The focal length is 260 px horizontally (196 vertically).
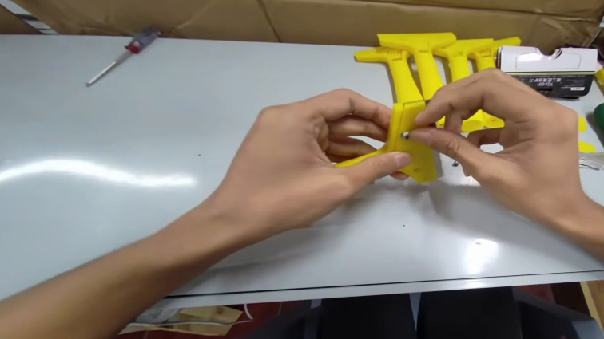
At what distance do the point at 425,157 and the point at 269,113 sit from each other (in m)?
0.109

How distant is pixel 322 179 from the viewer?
0.485 ft

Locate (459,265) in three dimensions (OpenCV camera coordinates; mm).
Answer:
(121, 107, 177)

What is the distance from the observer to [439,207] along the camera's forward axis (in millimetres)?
206

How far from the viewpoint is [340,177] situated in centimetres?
14.9

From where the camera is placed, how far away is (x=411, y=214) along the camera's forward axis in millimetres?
212

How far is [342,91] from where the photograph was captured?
0.542 ft

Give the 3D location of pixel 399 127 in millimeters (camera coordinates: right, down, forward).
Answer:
(56, -36, 157)

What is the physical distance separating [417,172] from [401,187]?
42 mm

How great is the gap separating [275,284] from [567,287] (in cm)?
119.8

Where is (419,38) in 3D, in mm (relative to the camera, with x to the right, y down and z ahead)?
(131, -210, 302)

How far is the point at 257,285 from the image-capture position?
22.9 cm

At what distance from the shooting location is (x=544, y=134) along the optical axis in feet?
0.304

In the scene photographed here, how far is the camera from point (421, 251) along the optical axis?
194 millimetres

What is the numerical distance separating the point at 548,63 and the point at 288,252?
37.7 cm

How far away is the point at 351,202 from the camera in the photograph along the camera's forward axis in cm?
23.9
